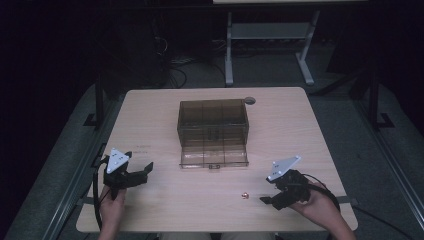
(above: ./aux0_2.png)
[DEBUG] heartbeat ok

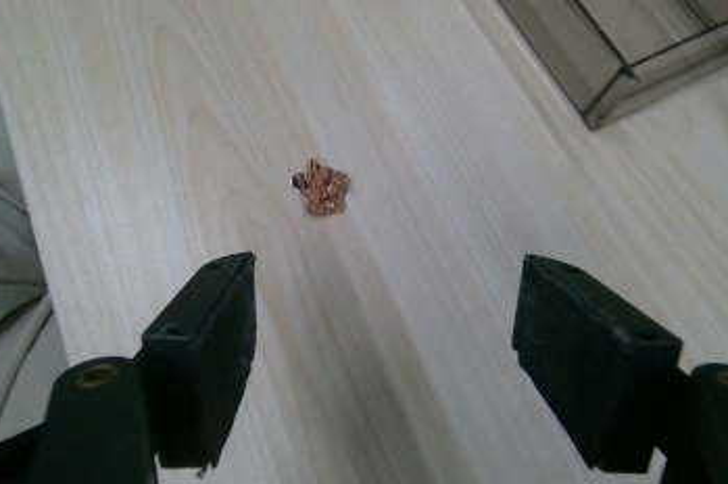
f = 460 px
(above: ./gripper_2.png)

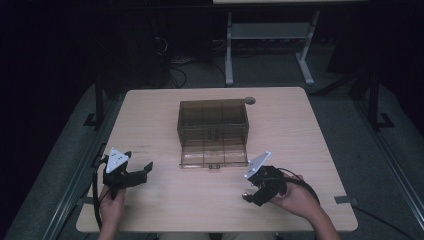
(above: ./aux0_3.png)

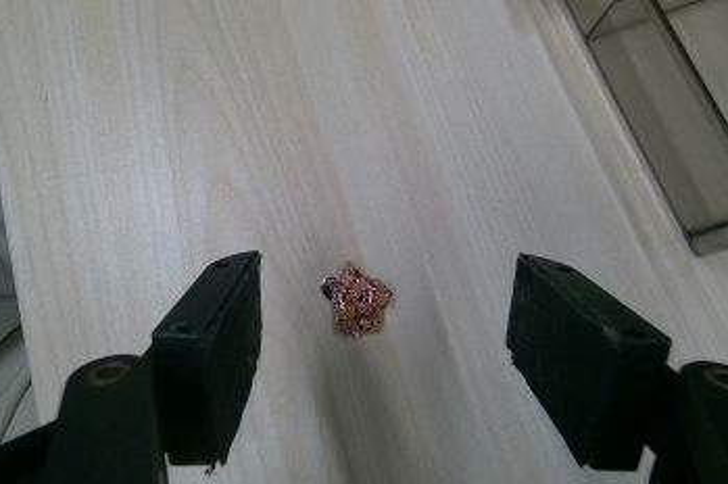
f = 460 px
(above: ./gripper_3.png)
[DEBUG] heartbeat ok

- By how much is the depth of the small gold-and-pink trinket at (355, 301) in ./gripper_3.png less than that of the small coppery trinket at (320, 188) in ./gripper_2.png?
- 2.5 cm
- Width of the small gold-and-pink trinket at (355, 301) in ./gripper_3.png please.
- Roughly 2.1 cm
